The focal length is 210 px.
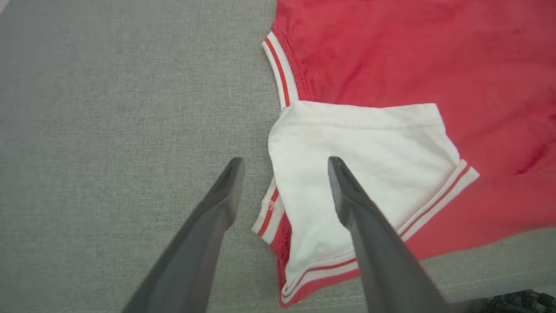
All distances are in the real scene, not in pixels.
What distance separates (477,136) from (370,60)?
11.0cm

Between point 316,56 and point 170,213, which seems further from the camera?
point 316,56

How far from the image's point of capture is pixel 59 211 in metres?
0.147

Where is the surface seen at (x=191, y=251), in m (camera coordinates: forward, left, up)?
(0.062, 0.025, -0.030)

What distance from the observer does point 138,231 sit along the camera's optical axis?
0.148 meters

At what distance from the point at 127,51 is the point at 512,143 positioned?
0.344 metres

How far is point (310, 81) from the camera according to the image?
17.6 cm

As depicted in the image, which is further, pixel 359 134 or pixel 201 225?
pixel 359 134

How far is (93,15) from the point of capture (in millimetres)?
201

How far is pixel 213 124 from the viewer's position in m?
0.167

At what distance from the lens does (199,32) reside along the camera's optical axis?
0.191 metres

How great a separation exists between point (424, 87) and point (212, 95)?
17.9 centimetres

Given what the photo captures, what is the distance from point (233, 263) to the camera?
0.148 metres

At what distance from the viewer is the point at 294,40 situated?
0.185 meters

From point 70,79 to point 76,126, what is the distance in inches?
1.91

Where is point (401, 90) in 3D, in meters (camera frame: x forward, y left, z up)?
(0.178, -0.105, 0.049)

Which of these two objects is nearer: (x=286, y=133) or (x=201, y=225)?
(x=201, y=225)

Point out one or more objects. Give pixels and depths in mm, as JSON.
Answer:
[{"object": "folded white sleeve", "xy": [369, 148], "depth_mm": 156}]
